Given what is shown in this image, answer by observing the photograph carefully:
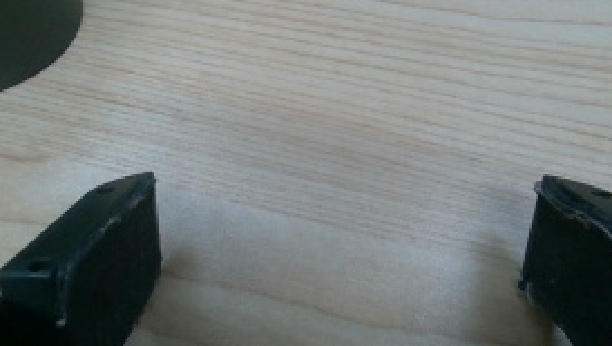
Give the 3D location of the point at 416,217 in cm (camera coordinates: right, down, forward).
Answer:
(2.4, 1.0, 10.8)

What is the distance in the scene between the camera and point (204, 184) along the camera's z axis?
0.366ft

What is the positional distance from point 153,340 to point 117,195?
0.03m

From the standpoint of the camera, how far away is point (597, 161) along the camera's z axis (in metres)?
0.12

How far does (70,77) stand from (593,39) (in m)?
0.14

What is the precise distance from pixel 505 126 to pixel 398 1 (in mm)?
49

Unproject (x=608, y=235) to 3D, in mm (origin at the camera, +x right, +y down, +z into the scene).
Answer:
(43, 9, 70)

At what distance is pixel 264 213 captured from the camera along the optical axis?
0.11 meters

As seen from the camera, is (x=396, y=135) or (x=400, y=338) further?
(x=396, y=135)

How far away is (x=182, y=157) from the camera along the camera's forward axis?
4.52 inches

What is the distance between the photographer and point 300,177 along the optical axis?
113 millimetres

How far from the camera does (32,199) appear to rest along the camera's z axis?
0.11m

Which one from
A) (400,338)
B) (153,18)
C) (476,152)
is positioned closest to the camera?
(400,338)

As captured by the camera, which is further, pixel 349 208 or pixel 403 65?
pixel 403 65

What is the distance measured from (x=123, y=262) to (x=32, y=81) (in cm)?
7.6

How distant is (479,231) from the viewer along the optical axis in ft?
0.35

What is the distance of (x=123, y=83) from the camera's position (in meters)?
0.12

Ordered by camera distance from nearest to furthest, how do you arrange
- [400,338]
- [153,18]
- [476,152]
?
[400,338]
[476,152]
[153,18]

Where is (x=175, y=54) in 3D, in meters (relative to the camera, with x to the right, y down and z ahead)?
(-0.035, -0.032, 0.130)

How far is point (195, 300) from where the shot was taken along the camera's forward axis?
0.10m

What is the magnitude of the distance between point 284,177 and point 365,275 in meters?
0.03

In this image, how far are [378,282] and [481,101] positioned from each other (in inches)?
2.16

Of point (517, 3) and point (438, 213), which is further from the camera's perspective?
point (517, 3)
